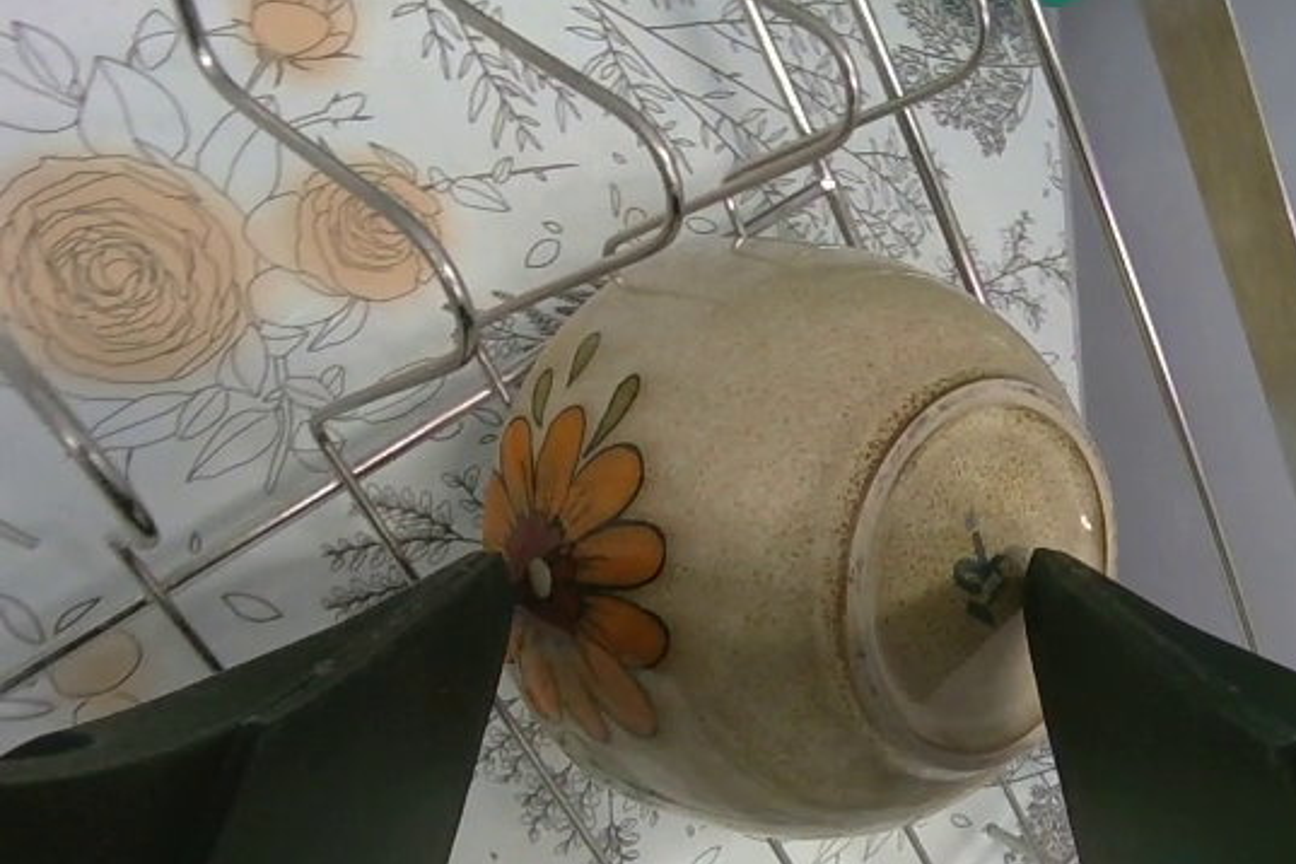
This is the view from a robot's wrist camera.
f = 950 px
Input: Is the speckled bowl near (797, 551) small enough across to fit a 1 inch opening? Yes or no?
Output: No
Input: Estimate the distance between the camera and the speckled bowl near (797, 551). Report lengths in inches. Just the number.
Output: 4.8
